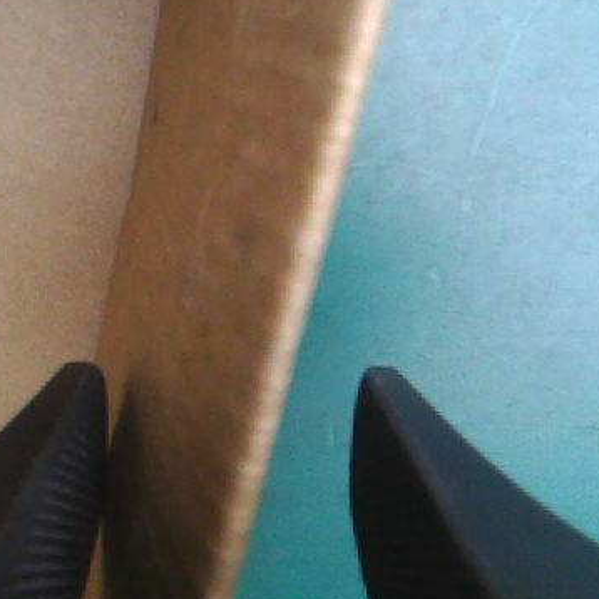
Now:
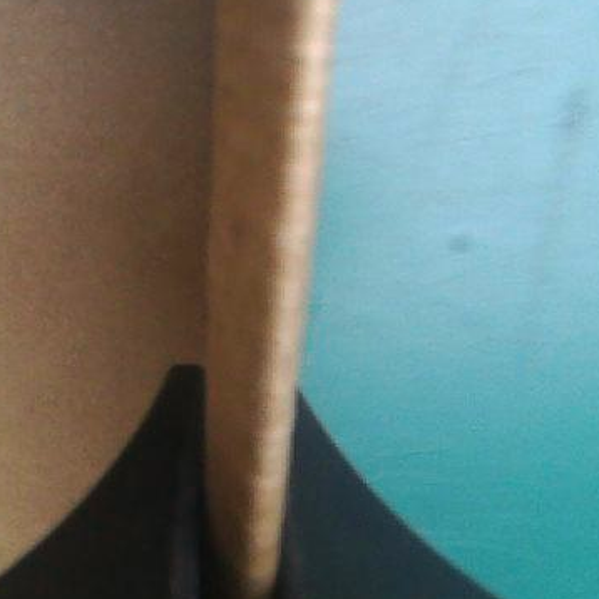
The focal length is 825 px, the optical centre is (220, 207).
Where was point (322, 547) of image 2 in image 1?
on the gripper
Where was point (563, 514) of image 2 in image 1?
out of view
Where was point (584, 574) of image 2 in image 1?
out of view
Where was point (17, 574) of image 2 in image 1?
on the gripper
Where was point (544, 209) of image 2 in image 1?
out of view
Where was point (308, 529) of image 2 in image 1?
on the gripper
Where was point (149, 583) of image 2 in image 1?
on the gripper
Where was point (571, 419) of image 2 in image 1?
out of view
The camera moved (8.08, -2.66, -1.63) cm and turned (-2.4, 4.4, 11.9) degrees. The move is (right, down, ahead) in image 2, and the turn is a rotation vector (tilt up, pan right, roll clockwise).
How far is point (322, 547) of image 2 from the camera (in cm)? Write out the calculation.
Same point in image 1: it moves with the camera, so can't triangulate
Depth ≈ 7.4 cm
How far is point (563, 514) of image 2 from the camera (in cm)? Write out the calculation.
Same point in image 1: out of view, so can't triangulate
Depth ≈ 21.6 cm
